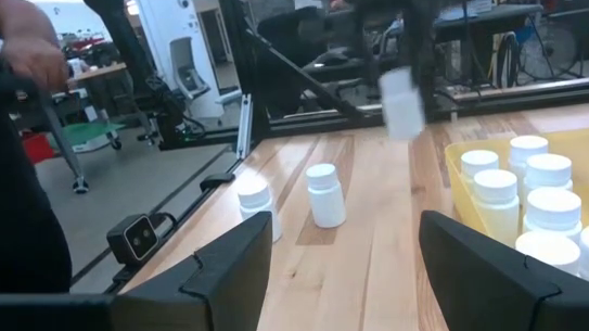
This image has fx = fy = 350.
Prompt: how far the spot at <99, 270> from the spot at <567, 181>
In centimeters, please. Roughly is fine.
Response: About 199 centimeters apart.

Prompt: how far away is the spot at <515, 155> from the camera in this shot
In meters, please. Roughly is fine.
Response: Somewhere near 0.36 meters.

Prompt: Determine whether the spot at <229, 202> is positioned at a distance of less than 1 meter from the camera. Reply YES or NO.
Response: YES

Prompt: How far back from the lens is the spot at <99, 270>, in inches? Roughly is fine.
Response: The camera is 71 inches from the spot at <99, 270>.

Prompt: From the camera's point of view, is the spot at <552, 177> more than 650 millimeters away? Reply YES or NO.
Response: NO

